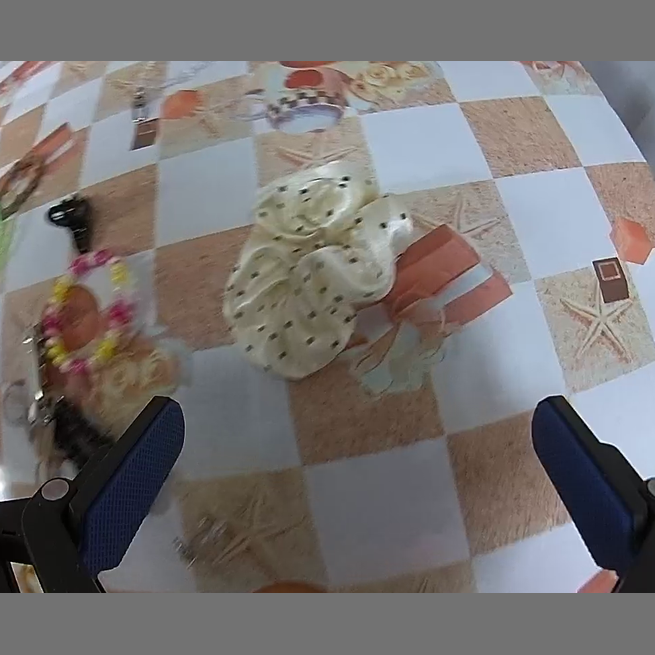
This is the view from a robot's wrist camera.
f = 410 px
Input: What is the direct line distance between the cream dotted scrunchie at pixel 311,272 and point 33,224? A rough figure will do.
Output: 23 cm
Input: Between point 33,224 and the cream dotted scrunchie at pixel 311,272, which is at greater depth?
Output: point 33,224
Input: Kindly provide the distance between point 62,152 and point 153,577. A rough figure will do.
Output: 30 cm
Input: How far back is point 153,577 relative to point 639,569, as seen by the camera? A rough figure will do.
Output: 13 cm
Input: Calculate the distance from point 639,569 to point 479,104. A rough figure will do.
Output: 26 cm
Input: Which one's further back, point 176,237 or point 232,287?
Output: point 176,237
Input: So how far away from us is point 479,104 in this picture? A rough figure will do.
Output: 23 cm
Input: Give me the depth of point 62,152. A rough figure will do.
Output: 25 cm
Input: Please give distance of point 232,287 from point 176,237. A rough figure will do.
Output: 6 cm
